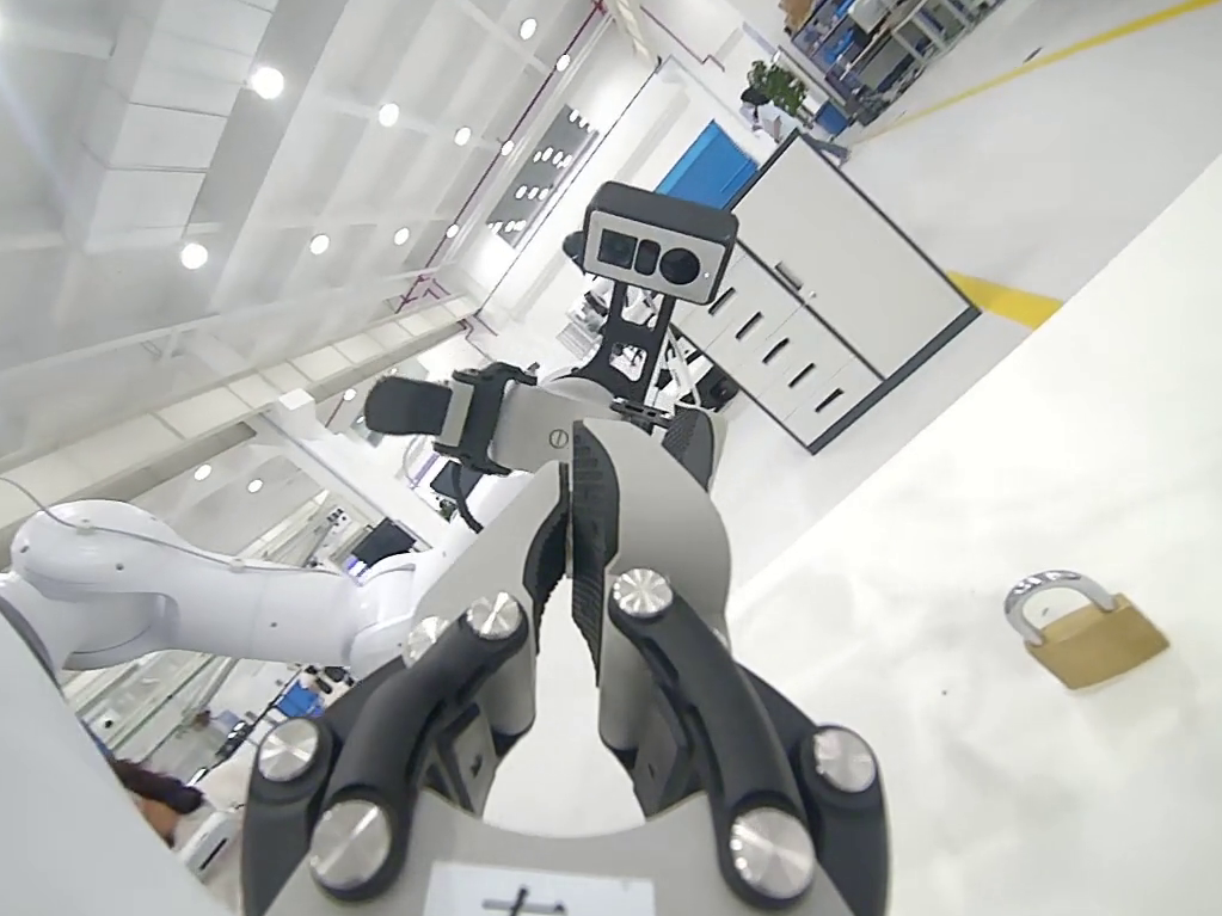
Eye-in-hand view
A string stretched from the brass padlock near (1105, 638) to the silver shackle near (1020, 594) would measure 3.8 centimetres.
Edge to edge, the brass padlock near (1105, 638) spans 4.0 centimetres.
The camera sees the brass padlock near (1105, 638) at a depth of 22.0 centimetres.
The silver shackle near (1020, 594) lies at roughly 22.7 centimetres from the camera.
